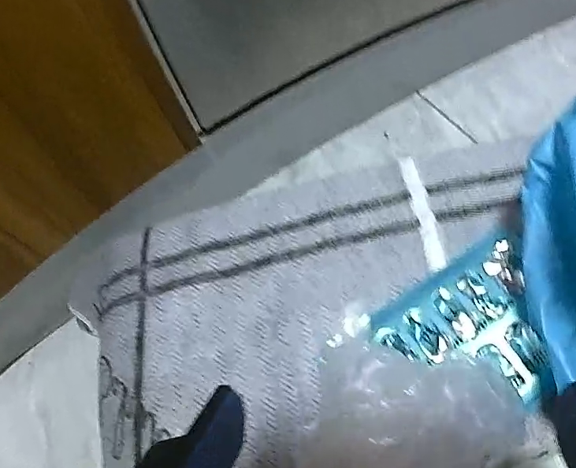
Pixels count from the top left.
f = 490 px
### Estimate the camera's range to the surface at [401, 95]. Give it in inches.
21.9 in.

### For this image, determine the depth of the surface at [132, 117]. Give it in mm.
394 mm.

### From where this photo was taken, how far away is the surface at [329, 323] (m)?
0.193 m.

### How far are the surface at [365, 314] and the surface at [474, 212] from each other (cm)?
6.7 cm.

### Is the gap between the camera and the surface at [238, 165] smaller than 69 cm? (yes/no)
Yes.

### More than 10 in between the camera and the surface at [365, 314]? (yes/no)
No.

